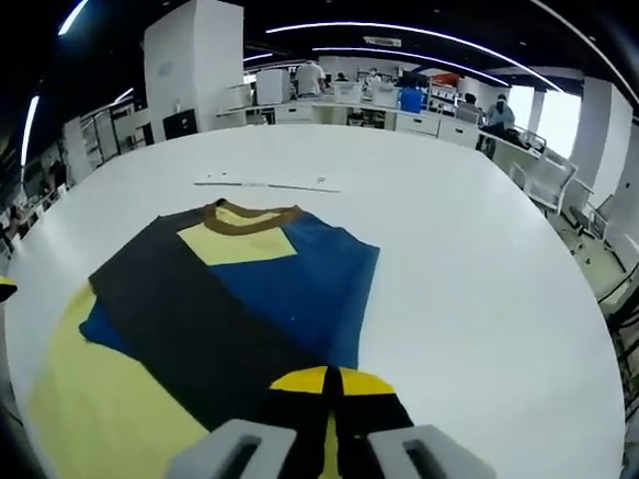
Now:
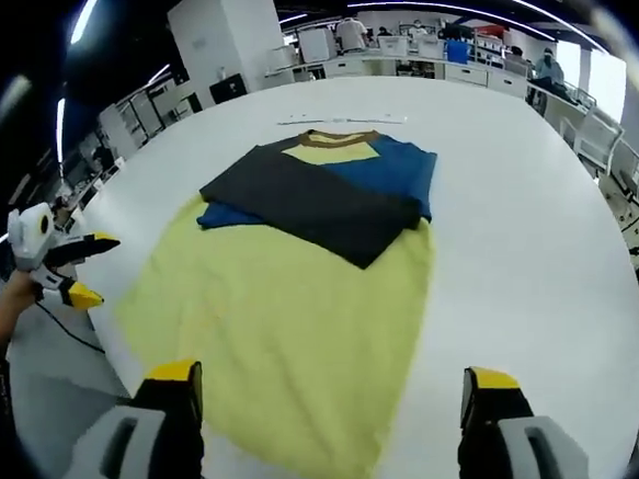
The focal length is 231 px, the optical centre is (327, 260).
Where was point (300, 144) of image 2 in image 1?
[203, 222]
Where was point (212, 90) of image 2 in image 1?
[164, 123]
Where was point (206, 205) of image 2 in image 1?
[93, 302]
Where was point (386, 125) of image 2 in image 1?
[316, 195]
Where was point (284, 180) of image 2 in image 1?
[166, 288]
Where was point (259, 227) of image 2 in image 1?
[133, 363]
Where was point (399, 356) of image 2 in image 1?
out of view
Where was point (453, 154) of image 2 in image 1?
[401, 244]
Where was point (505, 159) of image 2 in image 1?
[471, 243]
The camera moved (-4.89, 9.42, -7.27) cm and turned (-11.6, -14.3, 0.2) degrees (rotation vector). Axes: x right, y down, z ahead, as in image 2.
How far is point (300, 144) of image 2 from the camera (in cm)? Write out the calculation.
Match in image 1: (203, 222)
Lens distortion: too large to triangulate
Depth by eye ~ 35.9 cm
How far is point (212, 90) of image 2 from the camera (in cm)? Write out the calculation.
Match in image 1: (164, 123)
Lens distortion: too large to triangulate
Depth by eye ~ 193.9 cm
